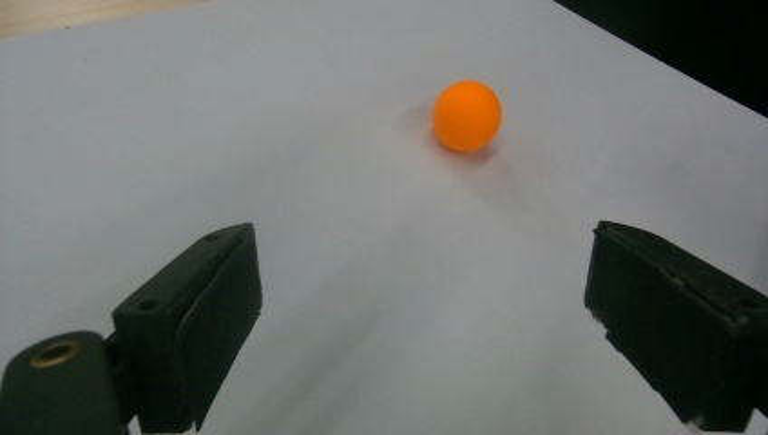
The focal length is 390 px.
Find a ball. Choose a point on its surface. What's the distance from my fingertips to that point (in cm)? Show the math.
Where the fingertips would meet: pixel (417, 243), depth: about 11.4 cm
Ball: pixel (466, 115), depth: about 21.3 cm
Forward = object depth - fingertip depth = 21.3 - 11.4 = 9.9 cm
Right of the fingertips: about 3.5 cm
Down from the fingertips: about -6.3 cm
Distance = sqrt(forward^2 + right^2 + down^2) = sqrt(9.9^2 + 3.5^2 + (-6.3)^2) = 12.2 cm
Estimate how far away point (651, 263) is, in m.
0.063
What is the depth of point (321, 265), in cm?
17.7
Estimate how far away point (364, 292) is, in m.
0.173
